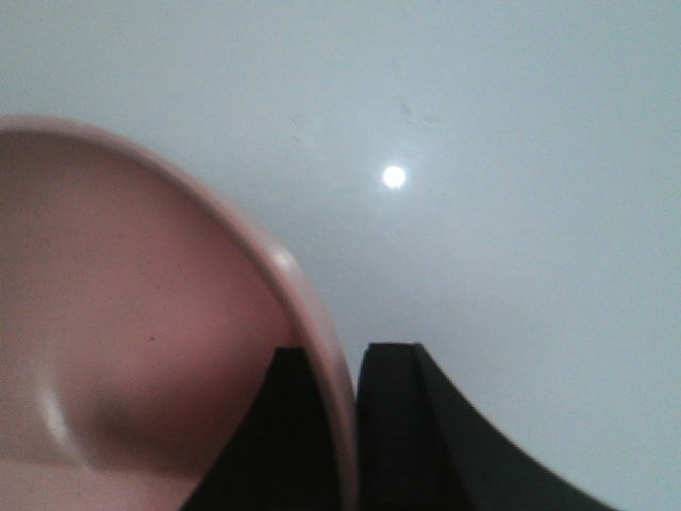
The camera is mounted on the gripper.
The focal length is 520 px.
Give me the range from the camera to point [496, 344].
27.8 cm
Give me the range from the camera to point [376, 405].
9.6 cm
Give me the range from the camera to point [238, 455].
7.9 cm
Give me the range from the camera to point [469, 443].
8.0 cm
Give me the range from the camera to point [570, 130].
32.9 cm
Give me the range from the camera to point [300, 480].
7.5 cm
